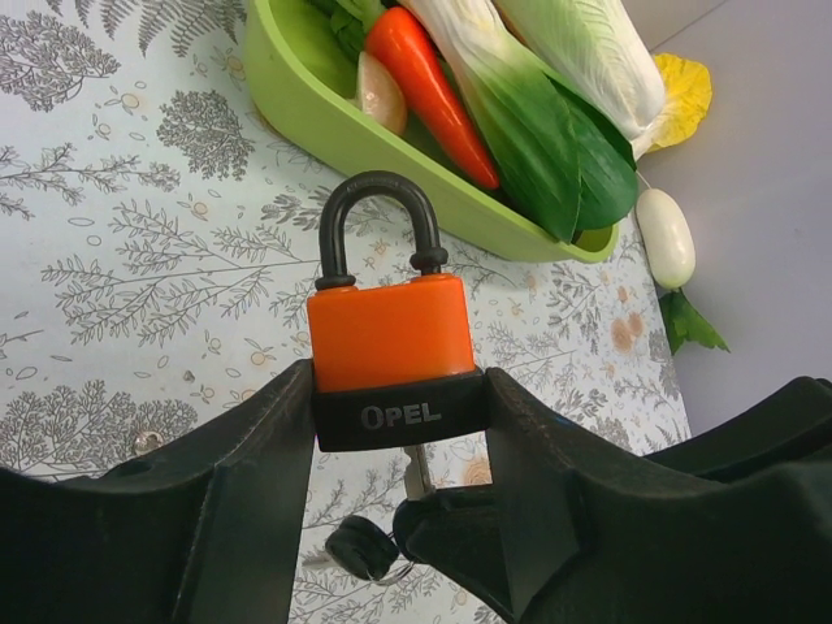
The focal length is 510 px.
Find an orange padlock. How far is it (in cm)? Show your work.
Position in the image: (397, 369)
Opposite edges: (381, 172), (401, 444)
Span in pixels = √((401 − 381)² + (444 − 172)²) = 273 px
Real span ≈ 7.2 cm
Distance = focal length × real span ÷ span in pixels = 510 × 7.2 ÷ 273 = 13.5 cm
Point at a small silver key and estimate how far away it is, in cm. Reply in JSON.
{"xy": [417, 475], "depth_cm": 15.5}
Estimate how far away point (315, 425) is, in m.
0.133
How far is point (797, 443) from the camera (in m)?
0.131
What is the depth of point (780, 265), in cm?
58.3
